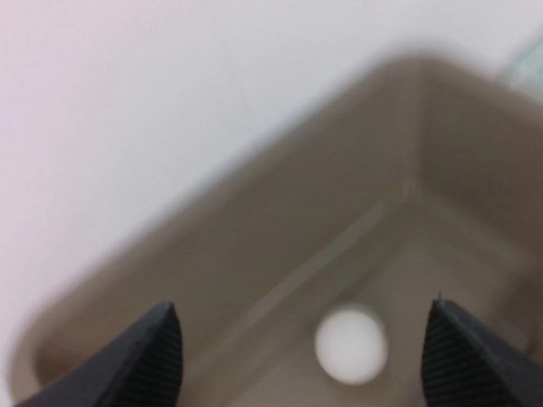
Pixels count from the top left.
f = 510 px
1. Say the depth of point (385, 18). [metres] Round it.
0.30
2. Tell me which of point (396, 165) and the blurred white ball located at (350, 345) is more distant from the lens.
point (396, 165)
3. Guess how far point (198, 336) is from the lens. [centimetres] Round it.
31
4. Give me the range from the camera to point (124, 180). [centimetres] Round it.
25
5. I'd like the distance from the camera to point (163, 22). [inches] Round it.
9
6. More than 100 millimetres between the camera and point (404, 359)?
yes
